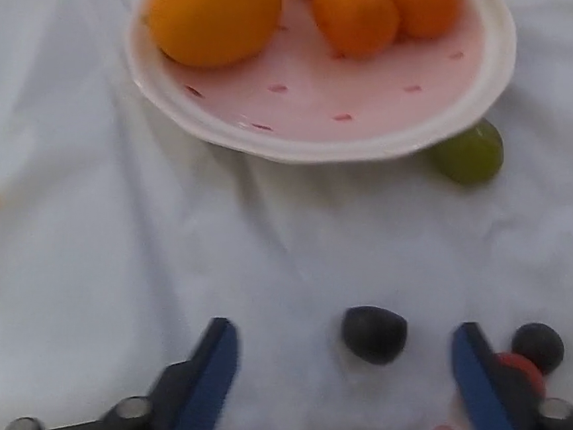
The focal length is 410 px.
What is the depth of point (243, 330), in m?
0.145
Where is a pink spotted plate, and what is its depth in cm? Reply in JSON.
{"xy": [291, 105], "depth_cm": 18.1}
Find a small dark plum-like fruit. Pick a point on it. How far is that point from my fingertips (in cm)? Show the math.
Where the fingertips would meet: pixel (342, 330), depth ≈ 13.1 cm
Small dark plum-like fruit: pixel (375, 335), depth ≈ 14.0 cm
Ahead = object depth - fingertip depth = 14.0 - 13.1 = 0.9 cm
Right of the fingertips ≈ 1.1 cm
Down from the fingertips ≈ 0.5 cm
Straight-line distance = sqrt(ahead^2 + right^2 + down^2) = sqrt(0.9^2 + 1.1^2 + 0.5^2) = 1.5 cm
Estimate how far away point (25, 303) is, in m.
0.129
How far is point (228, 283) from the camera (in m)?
0.149
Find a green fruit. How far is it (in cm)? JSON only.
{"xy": [471, 158], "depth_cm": 16.7}
